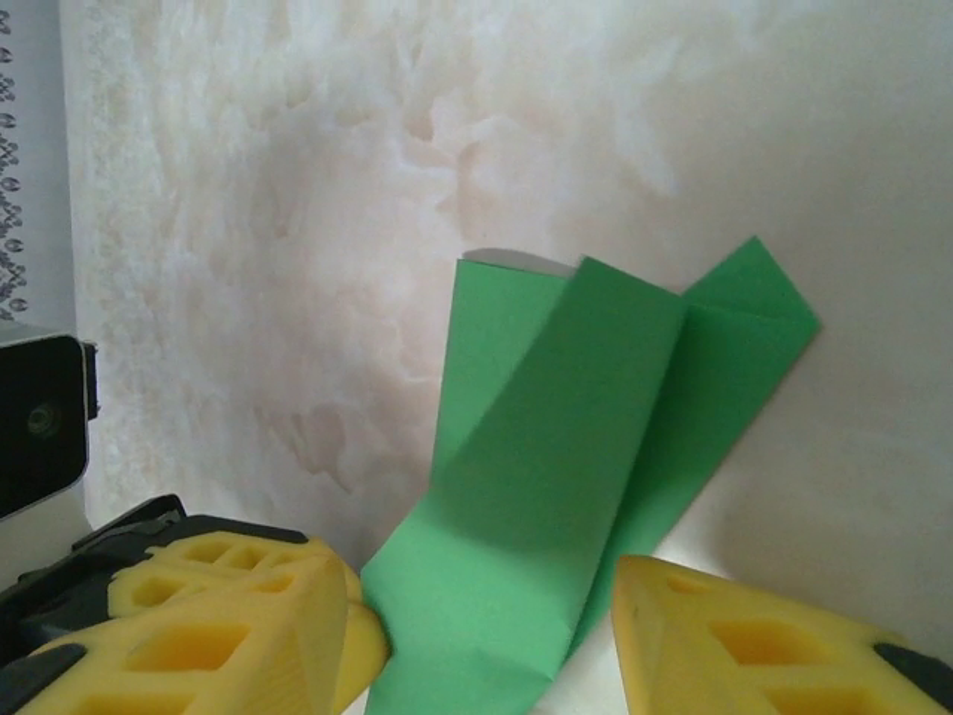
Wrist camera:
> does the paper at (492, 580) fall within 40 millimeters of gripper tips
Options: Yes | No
Yes
